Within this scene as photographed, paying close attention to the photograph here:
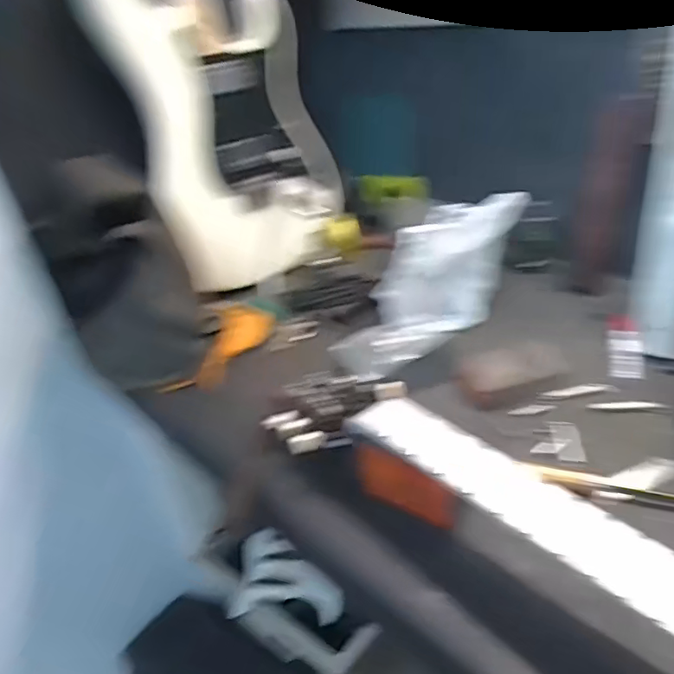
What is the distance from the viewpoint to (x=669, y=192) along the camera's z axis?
0.606 m

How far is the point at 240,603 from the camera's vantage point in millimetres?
1023

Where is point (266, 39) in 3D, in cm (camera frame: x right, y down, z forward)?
(-10.3, -44.2, 90.7)

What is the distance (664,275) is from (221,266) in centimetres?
58.9

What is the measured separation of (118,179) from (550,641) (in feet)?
2.512

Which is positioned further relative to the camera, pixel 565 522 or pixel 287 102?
pixel 287 102

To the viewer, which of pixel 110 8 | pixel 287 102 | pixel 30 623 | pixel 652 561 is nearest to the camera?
pixel 652 561

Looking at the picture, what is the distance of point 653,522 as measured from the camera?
0.465 m

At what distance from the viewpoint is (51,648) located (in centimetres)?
107.6

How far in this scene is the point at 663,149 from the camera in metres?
0.599

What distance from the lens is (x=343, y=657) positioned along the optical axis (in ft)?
3.076

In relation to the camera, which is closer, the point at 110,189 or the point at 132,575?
the point at 110,189

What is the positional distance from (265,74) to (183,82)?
0.546ft

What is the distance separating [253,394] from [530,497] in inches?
17.21

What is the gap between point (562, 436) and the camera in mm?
559

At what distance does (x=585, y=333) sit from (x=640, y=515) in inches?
14.12

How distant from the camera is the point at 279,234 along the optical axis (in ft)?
3.144

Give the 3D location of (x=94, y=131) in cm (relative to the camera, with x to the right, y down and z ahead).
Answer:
(-31.2, -26.4, 80.0)

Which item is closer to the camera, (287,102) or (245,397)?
(245,397)

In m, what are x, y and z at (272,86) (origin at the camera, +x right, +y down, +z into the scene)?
(-0.095, -0.382, 0.926)

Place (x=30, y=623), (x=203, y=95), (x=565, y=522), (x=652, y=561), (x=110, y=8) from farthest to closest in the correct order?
(x=30, y=623) > (x=203, y=95) > (x=110, y=8) > (x=565, y=522) > (x=652, y=561)

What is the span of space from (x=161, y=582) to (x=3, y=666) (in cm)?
28.5

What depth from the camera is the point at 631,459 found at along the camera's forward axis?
0.531 meters
